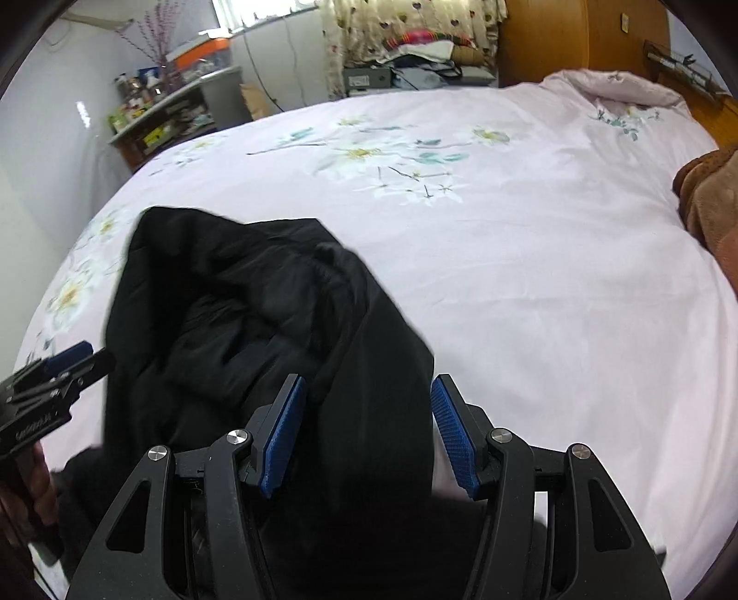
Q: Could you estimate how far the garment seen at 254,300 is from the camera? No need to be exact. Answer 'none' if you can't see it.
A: 0.20 metres.
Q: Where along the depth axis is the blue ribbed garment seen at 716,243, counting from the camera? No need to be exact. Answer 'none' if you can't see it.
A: none
